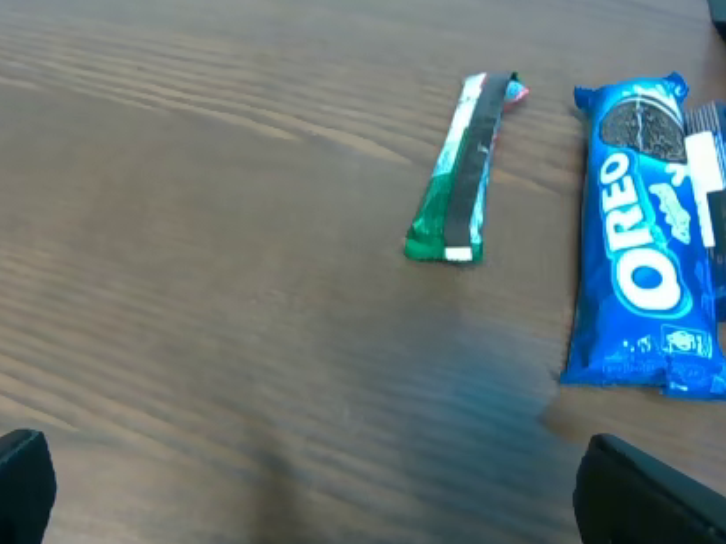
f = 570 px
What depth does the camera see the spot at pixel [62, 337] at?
9.0in.

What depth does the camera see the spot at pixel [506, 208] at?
11.7in.

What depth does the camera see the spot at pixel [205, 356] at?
9.1in.

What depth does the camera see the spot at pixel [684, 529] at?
2.9in.

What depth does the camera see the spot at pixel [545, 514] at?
8.2in.

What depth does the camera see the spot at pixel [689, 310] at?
8.7in.

